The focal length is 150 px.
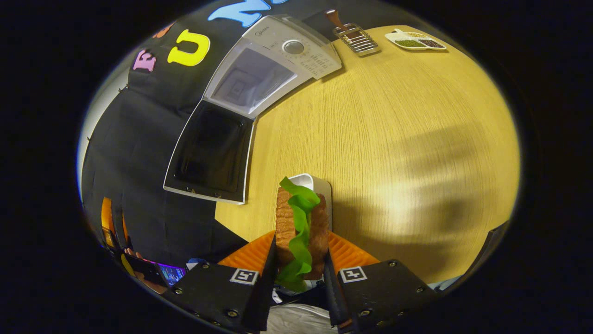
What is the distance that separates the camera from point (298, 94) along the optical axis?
0.380 m

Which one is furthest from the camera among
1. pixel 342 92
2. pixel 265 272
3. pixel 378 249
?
pixel 342 92

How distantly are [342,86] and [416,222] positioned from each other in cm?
31.3

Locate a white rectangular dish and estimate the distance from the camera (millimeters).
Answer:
[319,185], 200 millimeters

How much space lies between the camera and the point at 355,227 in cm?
17.9

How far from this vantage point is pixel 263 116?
1.632 ft

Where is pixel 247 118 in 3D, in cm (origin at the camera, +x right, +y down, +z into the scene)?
(-18.6, -21.5, 50.1)

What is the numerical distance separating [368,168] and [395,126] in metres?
0.081

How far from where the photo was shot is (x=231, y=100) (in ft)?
1.447

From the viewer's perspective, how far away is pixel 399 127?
16.5 centimetres

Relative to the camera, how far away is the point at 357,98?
0.750ft

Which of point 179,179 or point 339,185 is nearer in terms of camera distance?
point 339,185

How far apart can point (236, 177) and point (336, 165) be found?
0.316m

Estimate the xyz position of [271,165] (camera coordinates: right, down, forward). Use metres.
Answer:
(-0.065, -0.012, 0.368)

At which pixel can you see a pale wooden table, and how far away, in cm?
[393,134], 17.0 cm

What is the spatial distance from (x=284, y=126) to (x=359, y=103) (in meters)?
0.213

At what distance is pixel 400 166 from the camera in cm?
15.6

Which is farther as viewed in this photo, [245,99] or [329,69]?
[245,99]

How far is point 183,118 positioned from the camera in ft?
2.806
